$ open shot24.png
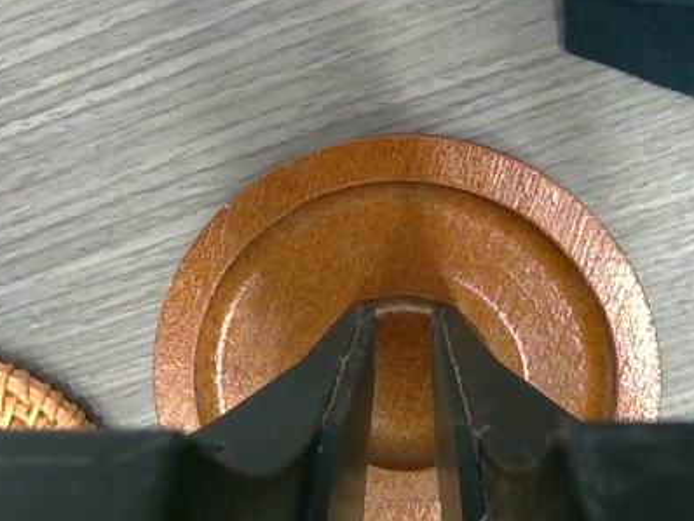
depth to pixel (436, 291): 147 mm.
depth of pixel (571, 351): 144 mm.
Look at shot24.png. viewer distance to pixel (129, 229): 159 mm.
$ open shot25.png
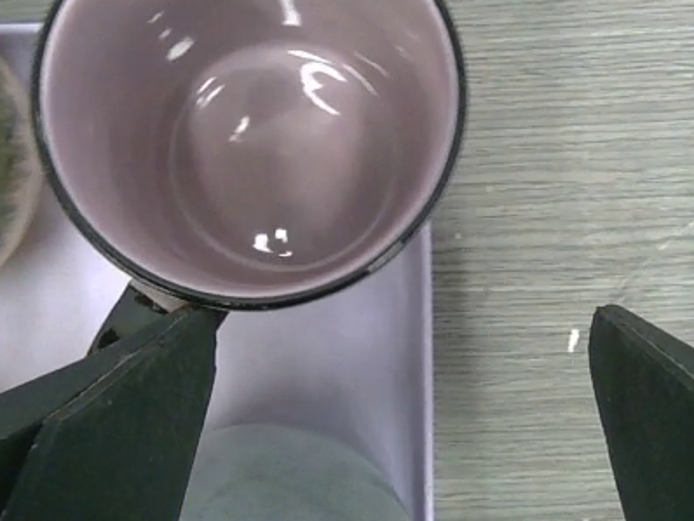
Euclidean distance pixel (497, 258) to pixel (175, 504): 139 mm.
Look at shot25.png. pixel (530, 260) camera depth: 230 mm.
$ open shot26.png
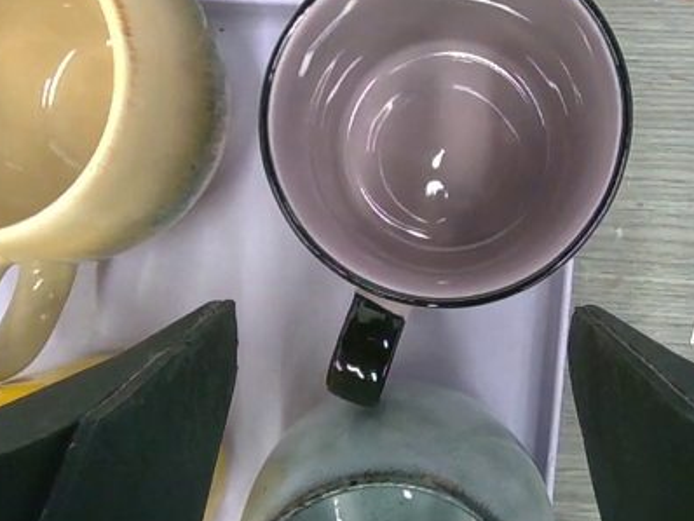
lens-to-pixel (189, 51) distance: 190 mm.
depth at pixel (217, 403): 139 mm.
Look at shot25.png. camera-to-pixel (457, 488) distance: 242 mm.
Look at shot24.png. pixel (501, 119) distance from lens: 143 mm.
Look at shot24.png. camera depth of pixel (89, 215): 160 mm.
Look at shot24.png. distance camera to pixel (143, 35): 149 mm.
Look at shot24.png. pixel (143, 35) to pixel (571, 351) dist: 114 mm.
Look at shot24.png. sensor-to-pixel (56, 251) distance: 163 mm.
